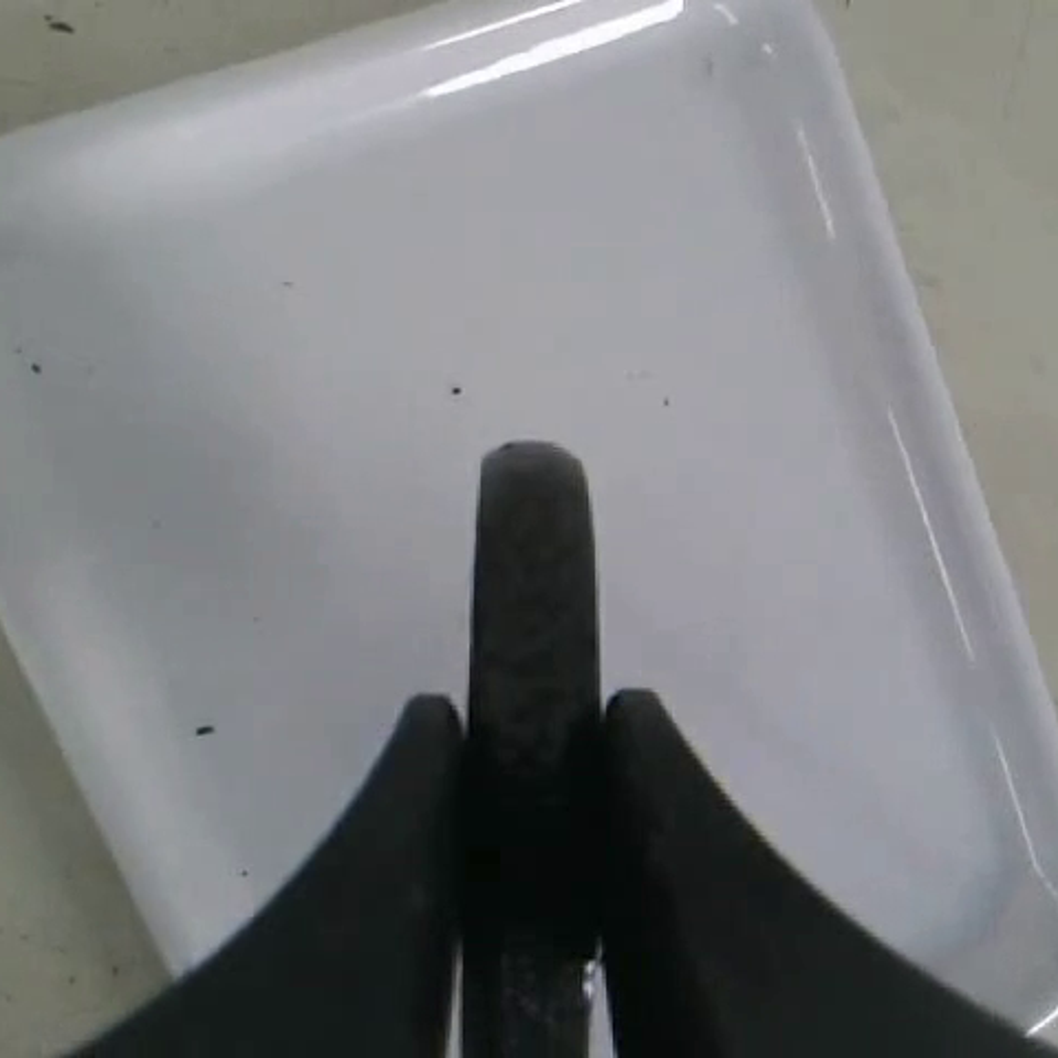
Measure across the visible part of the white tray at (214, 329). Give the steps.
Physical size: about 20.2 cm
Opposite edges: (58, 735), (959, 435)
Size in the image = sqrt((959 - 58)^2 + (735 - 435)^2) = 950 px
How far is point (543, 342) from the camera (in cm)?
22.7
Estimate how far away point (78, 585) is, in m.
0.198
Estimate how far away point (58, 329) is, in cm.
19.7
